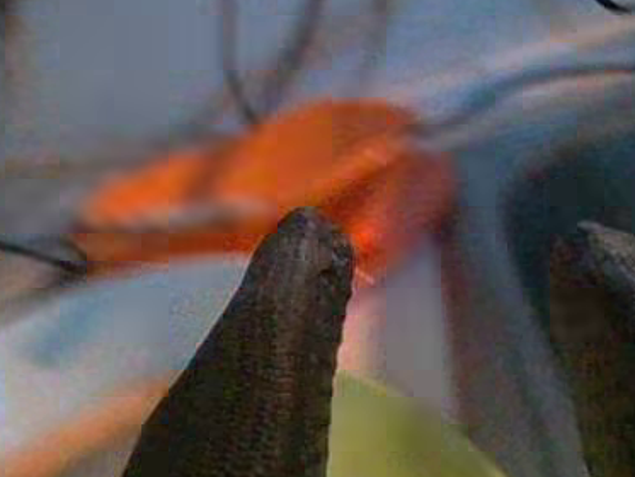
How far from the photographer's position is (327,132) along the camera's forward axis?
16.72 inches

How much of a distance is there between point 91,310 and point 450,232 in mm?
185

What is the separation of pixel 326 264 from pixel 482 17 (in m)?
0.44

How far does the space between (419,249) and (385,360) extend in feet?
0.29

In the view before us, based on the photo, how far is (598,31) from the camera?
469 mm

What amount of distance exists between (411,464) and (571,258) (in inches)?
4.49

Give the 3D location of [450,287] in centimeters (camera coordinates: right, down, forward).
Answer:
(5.9, 2.1, 29.9)

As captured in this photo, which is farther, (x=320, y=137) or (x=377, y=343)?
(x=320, y=137)

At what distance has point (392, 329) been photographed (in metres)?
0.28

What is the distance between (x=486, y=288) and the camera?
28.8 cm

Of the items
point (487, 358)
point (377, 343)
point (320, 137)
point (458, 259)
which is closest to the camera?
point (487, 358)

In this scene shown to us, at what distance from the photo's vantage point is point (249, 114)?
0.52 meters

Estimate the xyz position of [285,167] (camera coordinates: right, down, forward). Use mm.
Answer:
(-20, -44, 432)

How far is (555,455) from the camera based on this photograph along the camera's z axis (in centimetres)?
18.6

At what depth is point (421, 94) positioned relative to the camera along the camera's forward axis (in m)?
0.51

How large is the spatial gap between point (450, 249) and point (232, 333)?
0.27 meters

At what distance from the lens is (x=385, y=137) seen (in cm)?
39.0

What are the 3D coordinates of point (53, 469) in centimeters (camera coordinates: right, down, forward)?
(-6.5, 5.7, 18.1)

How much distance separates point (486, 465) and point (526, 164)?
0.874ft

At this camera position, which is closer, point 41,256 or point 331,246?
point 331,246

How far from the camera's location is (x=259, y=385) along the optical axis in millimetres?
67

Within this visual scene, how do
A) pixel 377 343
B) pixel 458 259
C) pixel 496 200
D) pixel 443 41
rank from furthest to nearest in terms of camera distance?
pixel 443 41, pixel 496 200, pixel 458 259, pixel 377 343

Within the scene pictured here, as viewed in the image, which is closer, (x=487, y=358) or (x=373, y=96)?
(x=487, y=358)
